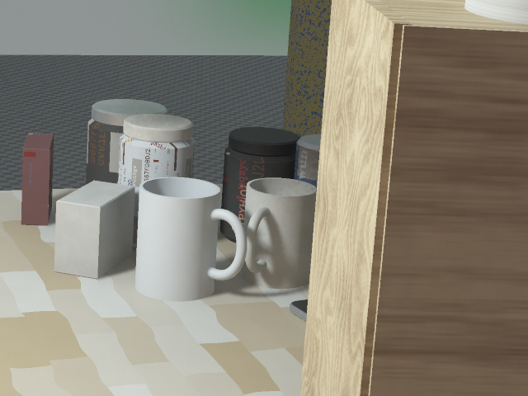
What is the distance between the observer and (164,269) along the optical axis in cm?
133.0

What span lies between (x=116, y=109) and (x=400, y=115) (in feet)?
2.620

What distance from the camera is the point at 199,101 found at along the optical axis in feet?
17.144

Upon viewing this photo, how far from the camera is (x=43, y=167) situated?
152.1 cm

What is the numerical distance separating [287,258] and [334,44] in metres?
0.464

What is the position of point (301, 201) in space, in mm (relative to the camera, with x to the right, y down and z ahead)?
(36, 4, 1374)

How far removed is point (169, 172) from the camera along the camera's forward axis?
1.449 metres

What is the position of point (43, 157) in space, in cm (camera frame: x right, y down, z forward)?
(-23.4, -4.3, 151.8)

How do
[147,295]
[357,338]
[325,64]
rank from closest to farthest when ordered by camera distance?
1. [357,338]
2. [147,295]
3. [325,64]

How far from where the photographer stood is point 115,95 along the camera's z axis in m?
5.224

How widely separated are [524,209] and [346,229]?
0.419 feet

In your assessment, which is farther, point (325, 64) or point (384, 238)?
point (325, 64)

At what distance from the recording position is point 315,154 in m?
1.454

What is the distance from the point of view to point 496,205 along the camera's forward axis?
31.51 inches

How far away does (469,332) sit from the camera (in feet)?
2.689

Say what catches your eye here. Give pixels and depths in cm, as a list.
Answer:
- block (94, 228): 136.9 cm

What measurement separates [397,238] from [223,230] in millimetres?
743

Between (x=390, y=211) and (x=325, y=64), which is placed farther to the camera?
(x=325, y=64)
